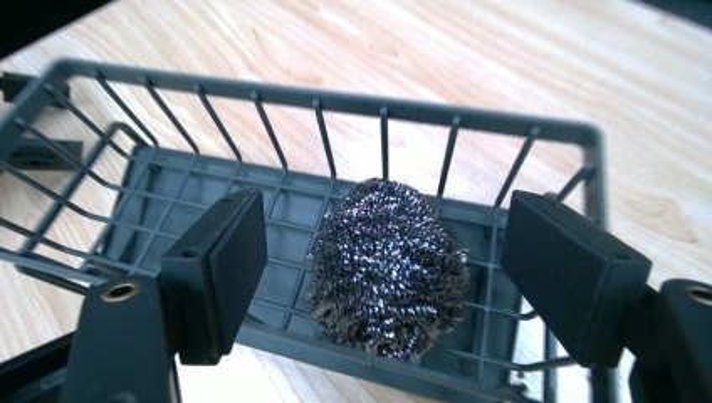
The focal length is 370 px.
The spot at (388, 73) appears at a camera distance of 28 cm.
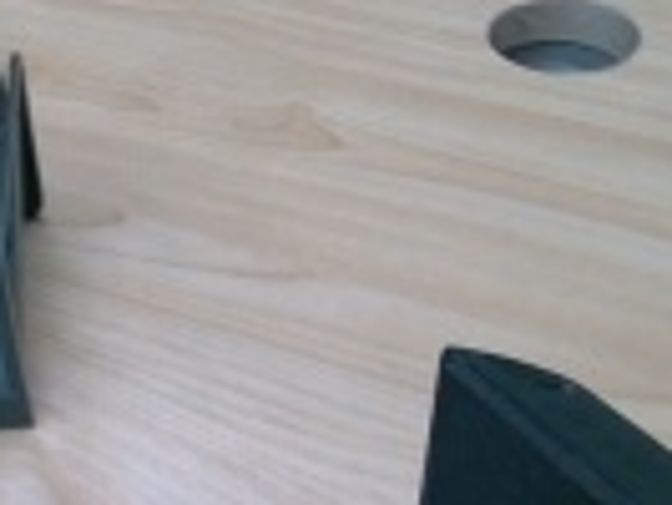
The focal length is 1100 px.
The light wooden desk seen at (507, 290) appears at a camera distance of 33 cm.
